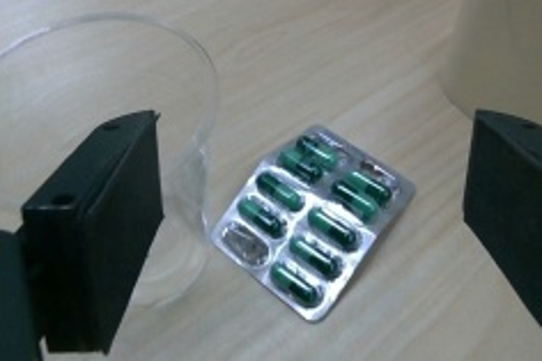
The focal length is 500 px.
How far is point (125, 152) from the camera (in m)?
0.084
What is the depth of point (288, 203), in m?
0.216
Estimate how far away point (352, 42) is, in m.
0.285
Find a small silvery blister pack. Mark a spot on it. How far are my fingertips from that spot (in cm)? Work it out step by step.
Where the fingertips would meet: pixel (320, 143), depth ≈ 11.4 cm
Small silvery blister pack: pixel (322, 196), depth ≈ 21.7 cm
Forward = object depth − fingertip depth = 21.7 − 11.4 = 10.3 cm
Right of the fingertips ≈ 1.0 cm
Down from the fingertips ≈ 3.0 cm
Total distance = √(forward² + right² + down²) = √(10.3² + 1.0² + 3.0²) = 10.8 cm
